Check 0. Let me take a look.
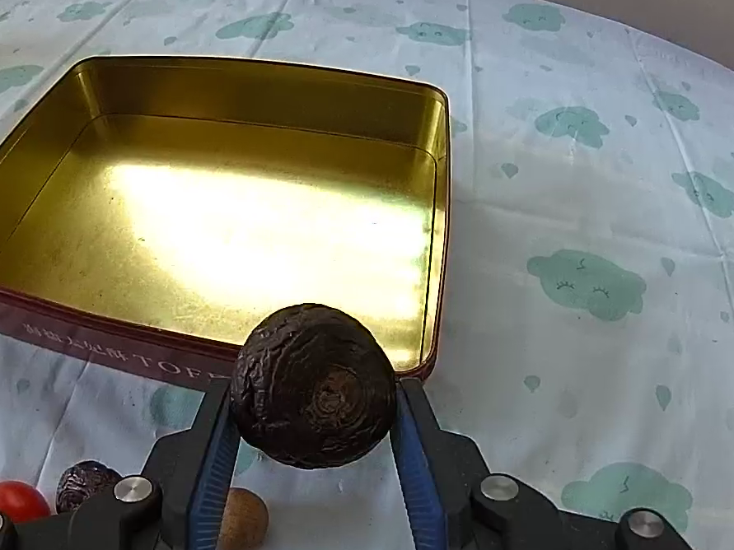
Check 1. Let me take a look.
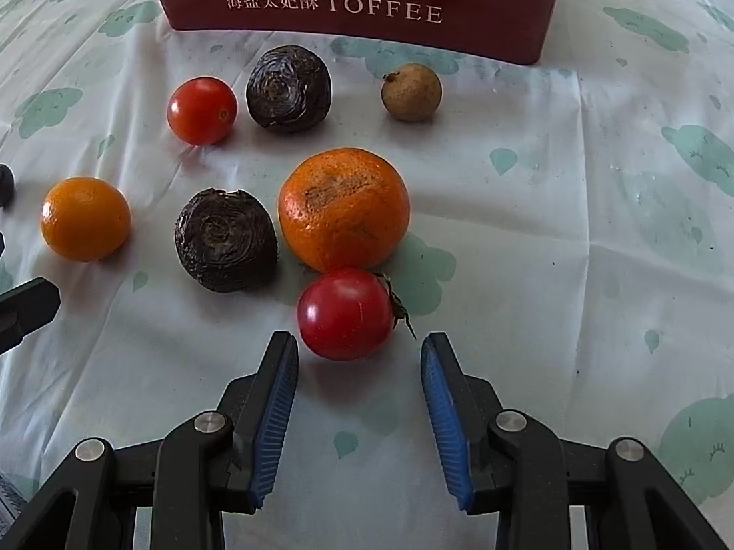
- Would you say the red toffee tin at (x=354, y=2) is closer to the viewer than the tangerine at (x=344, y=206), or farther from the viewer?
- Farther
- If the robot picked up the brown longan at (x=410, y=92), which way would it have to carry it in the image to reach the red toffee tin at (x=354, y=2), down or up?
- Up
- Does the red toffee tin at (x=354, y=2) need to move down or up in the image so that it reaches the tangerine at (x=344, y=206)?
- Down
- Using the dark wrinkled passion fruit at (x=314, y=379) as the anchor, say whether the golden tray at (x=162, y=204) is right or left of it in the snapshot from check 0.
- Left
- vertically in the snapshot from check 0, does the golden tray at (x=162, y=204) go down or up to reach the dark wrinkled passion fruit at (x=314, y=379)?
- Down
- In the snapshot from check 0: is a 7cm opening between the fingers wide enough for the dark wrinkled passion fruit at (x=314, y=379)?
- Yep
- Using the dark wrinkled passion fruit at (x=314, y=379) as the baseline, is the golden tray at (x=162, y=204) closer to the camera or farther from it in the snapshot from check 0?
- Farther
